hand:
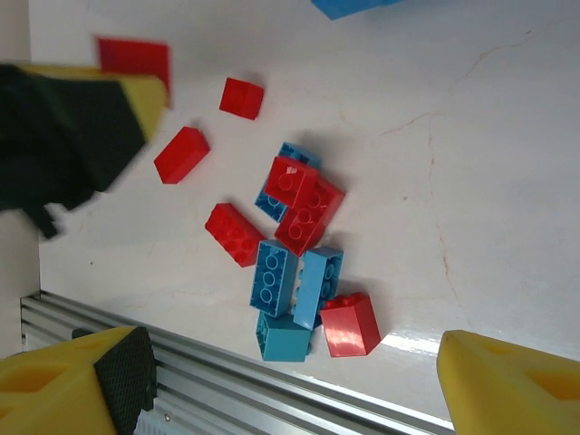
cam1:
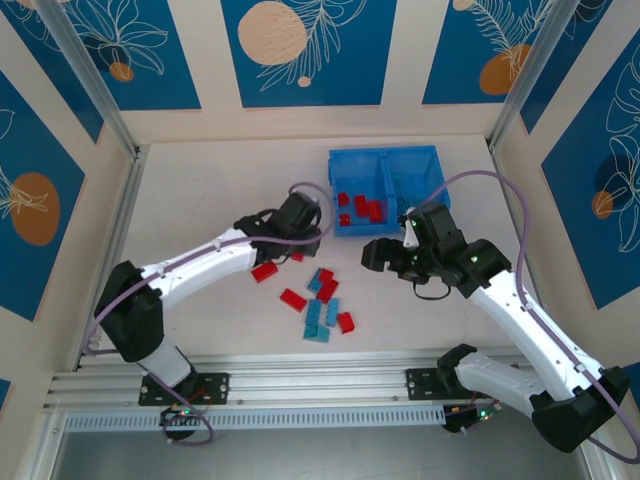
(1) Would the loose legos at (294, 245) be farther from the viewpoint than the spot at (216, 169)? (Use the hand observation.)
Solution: no
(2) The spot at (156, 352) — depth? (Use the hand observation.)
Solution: 46.0 cm
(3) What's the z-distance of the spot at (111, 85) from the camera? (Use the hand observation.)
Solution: 17.5 cm
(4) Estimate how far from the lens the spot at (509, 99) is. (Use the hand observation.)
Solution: 23.2 cm
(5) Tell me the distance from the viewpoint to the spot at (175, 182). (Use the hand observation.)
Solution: 40.5 cm
